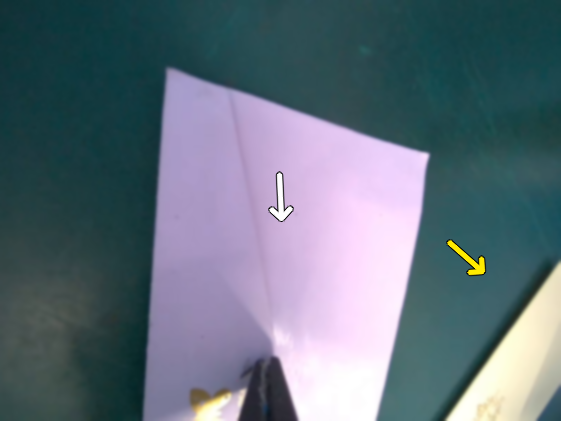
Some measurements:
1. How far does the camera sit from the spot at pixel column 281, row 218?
Depth: 8.7 centimetres.
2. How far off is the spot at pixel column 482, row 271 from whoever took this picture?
Estimated at 13.7 centimetres.
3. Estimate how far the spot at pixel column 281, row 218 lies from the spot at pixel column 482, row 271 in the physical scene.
They're about 12.8 centimetres apart.
